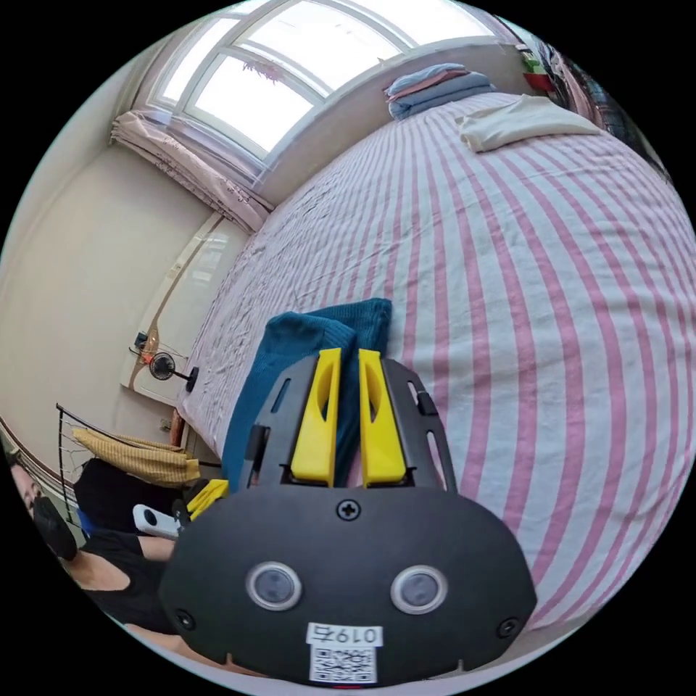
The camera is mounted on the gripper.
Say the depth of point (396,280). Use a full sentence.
The estimated depth of point (396,280) from the camera is 25.1 cm.
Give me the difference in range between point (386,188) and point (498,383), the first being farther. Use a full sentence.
The extra depth of point (386,188) over point (498,383) is 26.5 cm.
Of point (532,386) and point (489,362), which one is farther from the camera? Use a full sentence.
Of point (489,362) and point (532,386), the one farther from the camera is point (489,362).
